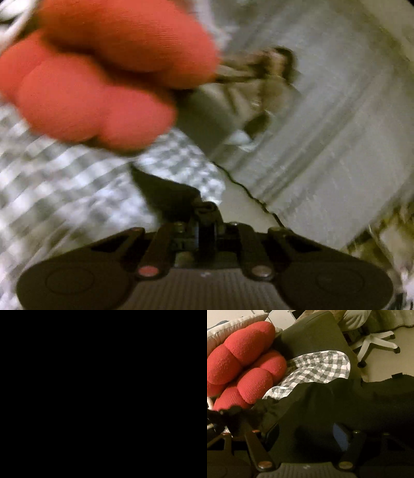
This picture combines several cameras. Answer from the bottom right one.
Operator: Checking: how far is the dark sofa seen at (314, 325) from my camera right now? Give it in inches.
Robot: The dark sofa seen at (314, 325) is at a depth of 15.4 in.
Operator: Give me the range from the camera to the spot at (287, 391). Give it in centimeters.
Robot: In camera coordinates, the spot at (287, 391) has a depth of 33.8 cm.
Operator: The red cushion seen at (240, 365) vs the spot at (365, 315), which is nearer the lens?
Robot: Of the spot at (365, 315) and the red cushion seen at (240, 365), the one nearer the lens is the red cushion seen at (240, 365).
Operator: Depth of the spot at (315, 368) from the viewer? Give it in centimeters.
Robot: The depth of the spot at (315, 368) is 39.6 cm.
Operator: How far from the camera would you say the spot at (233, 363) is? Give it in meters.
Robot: The estimated depth of the spot at (233, 363) from the camera is 0.335 m.
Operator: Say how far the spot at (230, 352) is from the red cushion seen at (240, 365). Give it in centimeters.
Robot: The direct distance between the spot at (230, 352) and the red cushion seen at (240, 365) works out to 5.4 cm.
